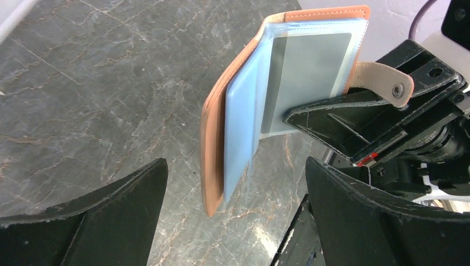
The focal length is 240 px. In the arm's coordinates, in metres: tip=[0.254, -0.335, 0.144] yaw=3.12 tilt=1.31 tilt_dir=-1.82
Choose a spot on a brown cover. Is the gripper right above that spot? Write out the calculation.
Brown cover: at (213, 116)
Spot straight below the gripper: (235, 163)
Error right in the image ≈ -0.041 m
Error up in the image ≈ 0.008 m
Image right, in the arm's axes = (cos(yaw), sin(yaw)) = (cos(3.12), sin(3.12)) = (-1.000, 0.022)
Image up, in the arm's axes = (-sin(yaw), cos(yaw)) = (-0.022, -1.000)
Move = error right * image right + error up * image up = -0.041 * (-1.000, 0.022) + 0.008 * (-0.022, -1.000) = (0.041, -0.009) m
New position = tip + move = (0.254, -0.335) + (0.041, -0.009) = (0.295, -0.344) m
Length of the move = sqrt(0.041^2 + (-0.009)^2) = 0.042 m
Lined up (within 0.02 m)? 0.042 >= 0.02, so no
